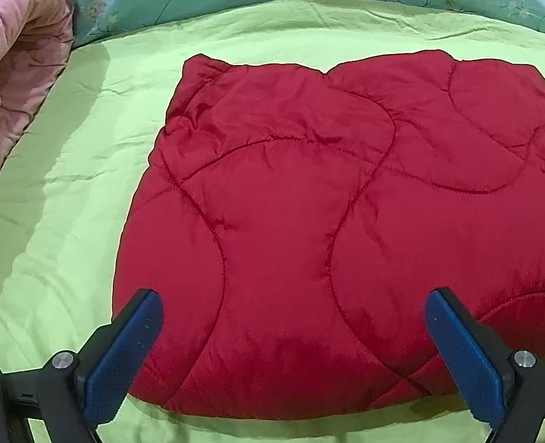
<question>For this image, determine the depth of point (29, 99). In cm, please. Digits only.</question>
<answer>42.1</answer>
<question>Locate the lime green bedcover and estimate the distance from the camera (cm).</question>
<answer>(63, 190), 33.5 centimeters</answer>
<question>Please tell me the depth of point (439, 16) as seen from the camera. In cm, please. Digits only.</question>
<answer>46.0</answer>
